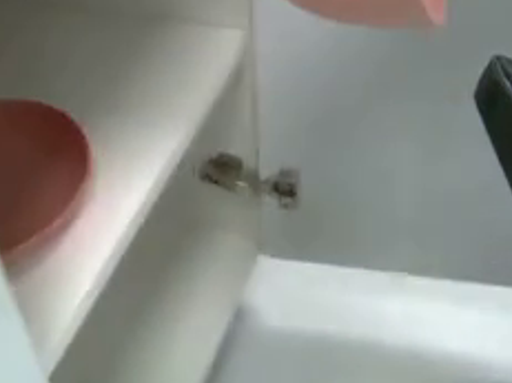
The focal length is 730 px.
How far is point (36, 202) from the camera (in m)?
0.516
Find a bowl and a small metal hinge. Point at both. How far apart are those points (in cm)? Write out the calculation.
Bowl: pixel (23, 147), depth ≈ 54.6 cm
Small metal hinge: pixel (227, 173), depth ≈ 76.7 cm
Difference in the image plane ≈ 17.5 cm
Depth difference = 76.7 − 54.6 = 22.1 cm
Straight-line distance = √(difference in the image plane² + depth difference²) = √(17.5² + 22.1²) = 28.2 cm
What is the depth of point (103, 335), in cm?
77.0
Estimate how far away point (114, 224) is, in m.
0.517
